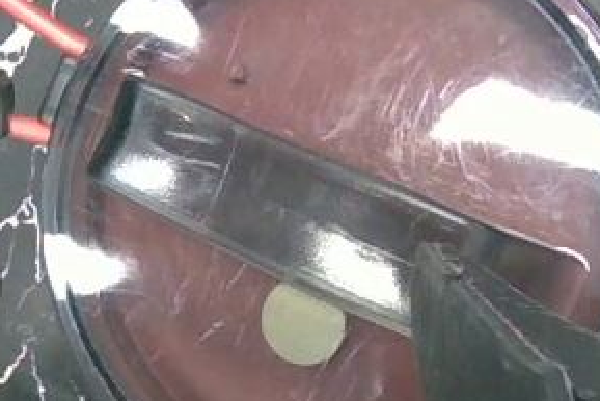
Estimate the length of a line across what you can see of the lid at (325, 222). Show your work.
Physical size: about 13.7 cm
Edge pixels: (115, 398), (584, 8)
Size in pixels = sqrt((584 - 115)^2 + (398 - 8)^2) = 610 px
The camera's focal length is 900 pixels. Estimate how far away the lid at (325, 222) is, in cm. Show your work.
Depth = focal length * physical size / size in pixels = 900 * 13.7 / 610 = 20.2 cm
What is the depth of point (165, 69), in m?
0.223
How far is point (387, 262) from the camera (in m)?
0.165
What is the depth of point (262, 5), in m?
0.216
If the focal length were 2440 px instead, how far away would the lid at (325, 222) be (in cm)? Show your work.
Depth = focal length * physical size / size in pixels = 2440 * 13.7 / 610 = 54.8 cm
